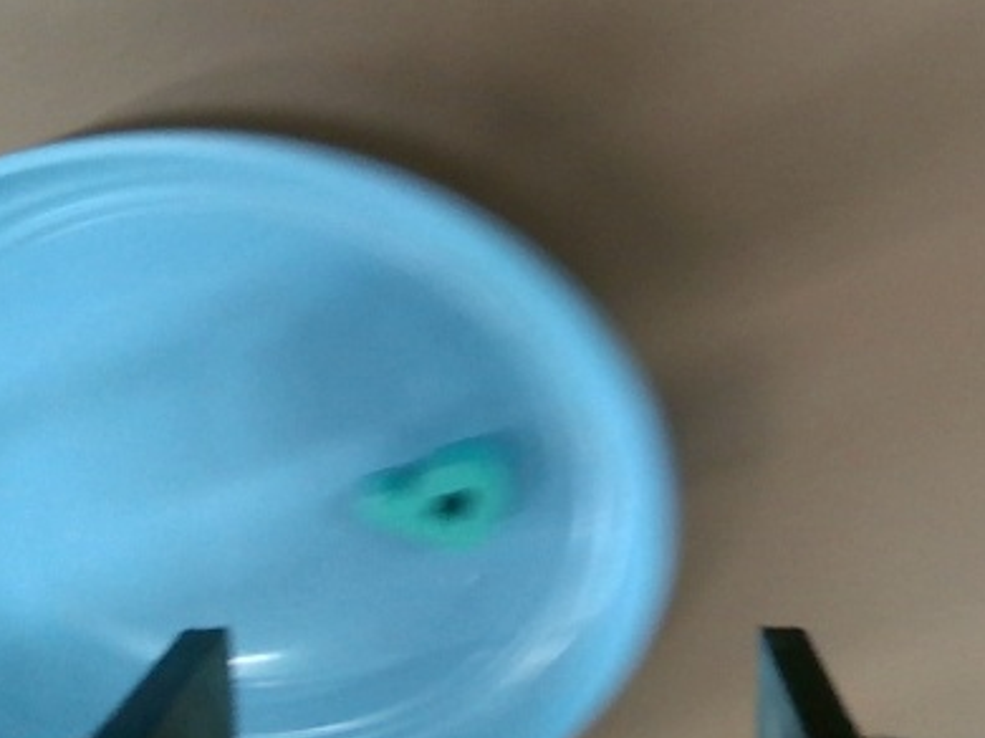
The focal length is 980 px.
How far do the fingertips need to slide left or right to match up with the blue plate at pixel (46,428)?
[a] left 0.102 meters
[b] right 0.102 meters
[a] left 0.102 meters
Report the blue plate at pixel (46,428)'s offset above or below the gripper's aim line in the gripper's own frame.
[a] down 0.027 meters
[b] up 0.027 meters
[b] up 0.027 meters
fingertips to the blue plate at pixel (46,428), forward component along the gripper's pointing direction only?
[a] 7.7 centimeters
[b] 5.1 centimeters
[b] 5.1 centimeters
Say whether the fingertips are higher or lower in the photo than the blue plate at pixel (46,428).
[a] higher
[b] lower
[b] lower
